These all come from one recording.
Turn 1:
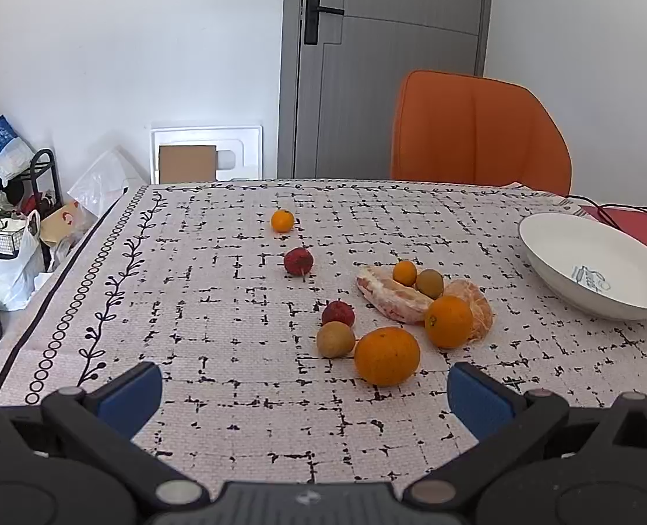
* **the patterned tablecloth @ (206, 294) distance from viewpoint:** 349 mm
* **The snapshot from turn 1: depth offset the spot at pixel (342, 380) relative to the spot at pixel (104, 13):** -1084 mm
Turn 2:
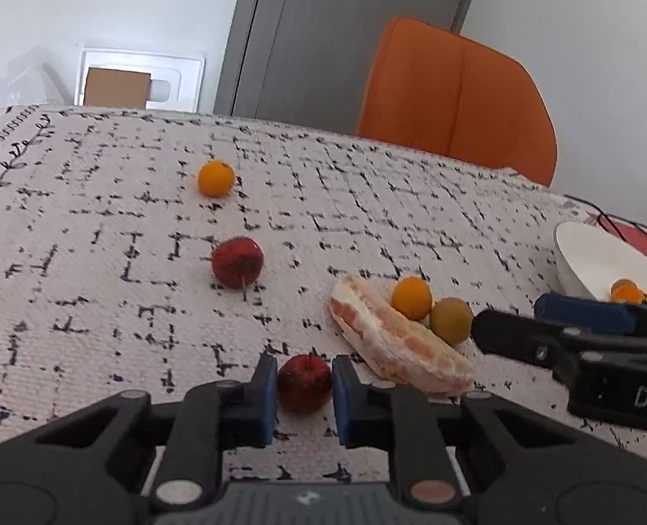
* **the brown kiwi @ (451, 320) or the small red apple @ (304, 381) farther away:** the brown kiwi
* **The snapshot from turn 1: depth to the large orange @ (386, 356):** 271 mm
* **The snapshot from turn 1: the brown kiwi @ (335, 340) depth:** 299 mm
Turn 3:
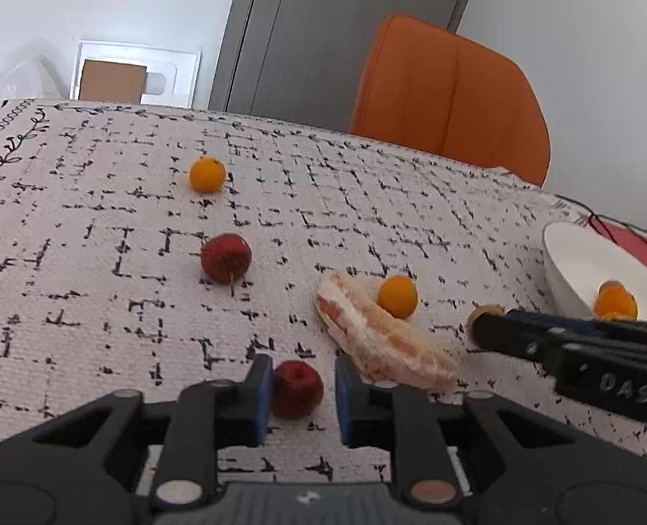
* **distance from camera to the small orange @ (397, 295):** 235 mm
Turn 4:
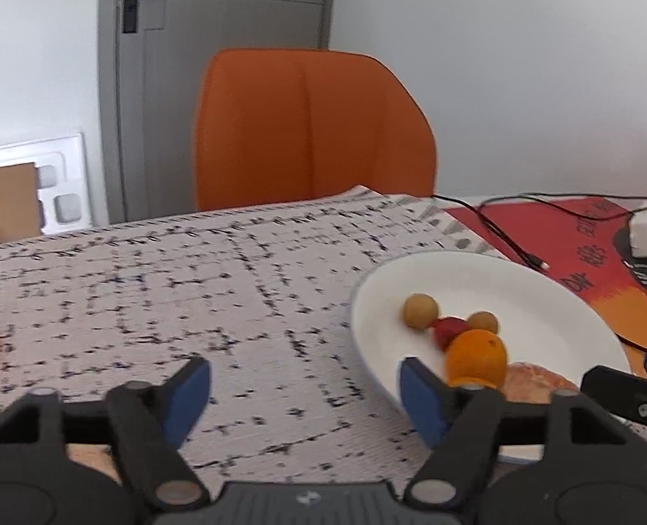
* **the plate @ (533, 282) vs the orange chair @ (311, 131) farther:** the orange chair
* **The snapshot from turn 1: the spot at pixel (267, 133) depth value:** 1749 mm
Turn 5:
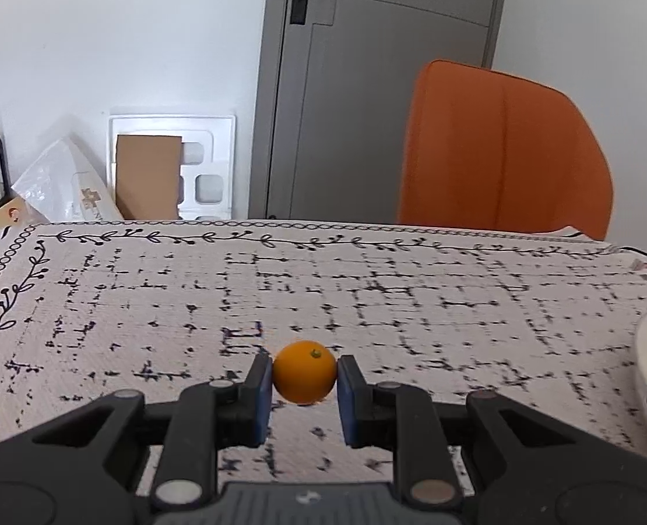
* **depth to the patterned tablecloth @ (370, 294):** 308 mm
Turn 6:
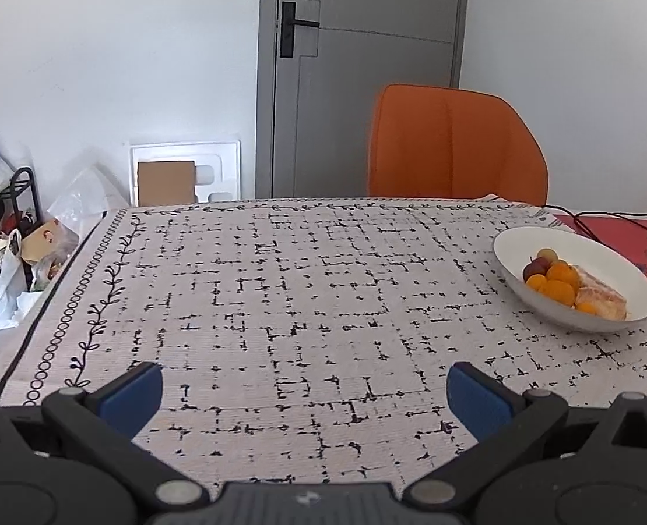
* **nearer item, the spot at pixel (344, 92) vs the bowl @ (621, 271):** the bowl @ (621, 271)
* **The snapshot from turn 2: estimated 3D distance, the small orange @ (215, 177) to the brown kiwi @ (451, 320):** 173 mm
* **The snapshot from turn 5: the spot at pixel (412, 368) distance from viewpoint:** 247 mm
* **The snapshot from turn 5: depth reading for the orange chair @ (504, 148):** 697 mm
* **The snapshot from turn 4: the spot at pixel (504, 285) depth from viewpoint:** 336 mm
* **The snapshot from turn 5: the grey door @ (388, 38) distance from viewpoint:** 1402 mm
